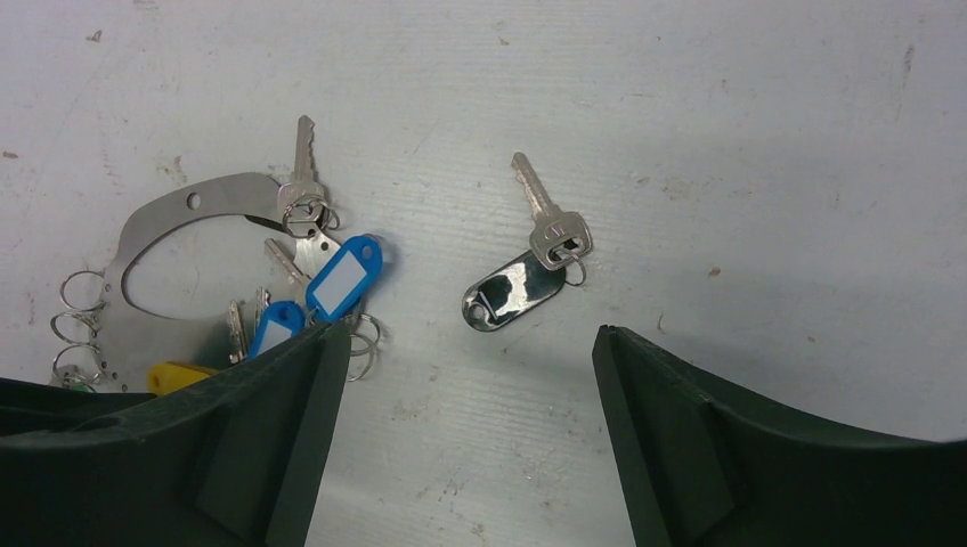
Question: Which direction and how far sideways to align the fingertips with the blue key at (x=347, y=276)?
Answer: 0.057 metres left

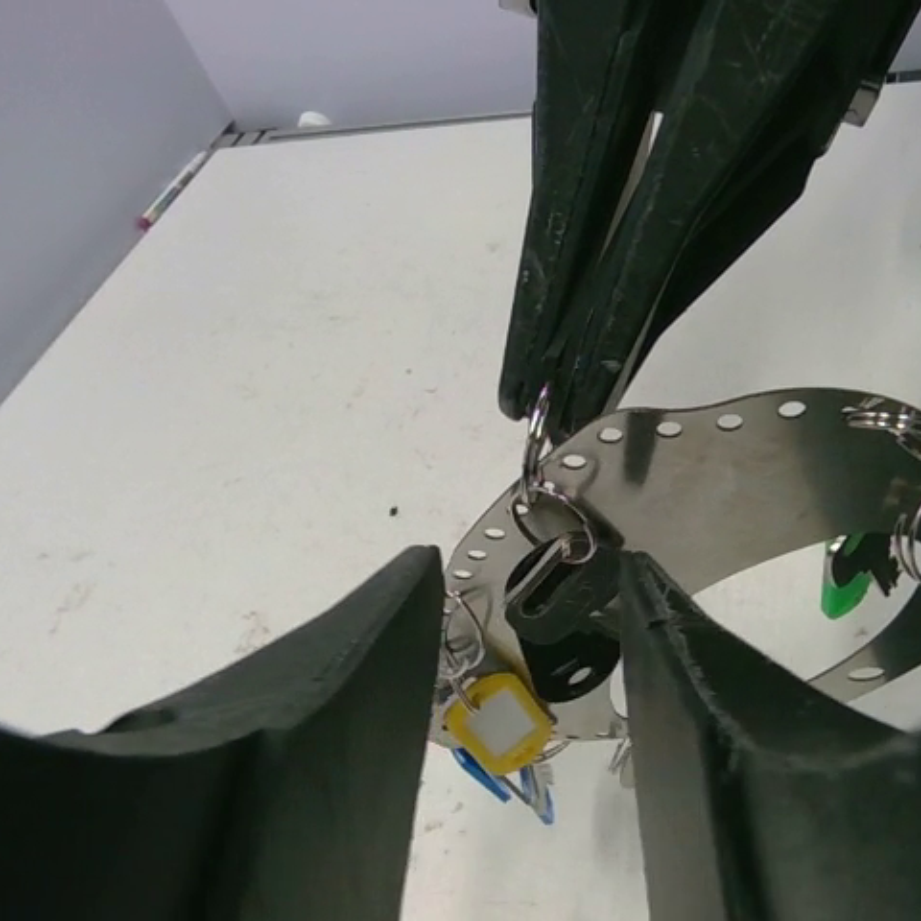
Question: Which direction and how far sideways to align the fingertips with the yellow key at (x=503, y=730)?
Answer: 0.006 metres left

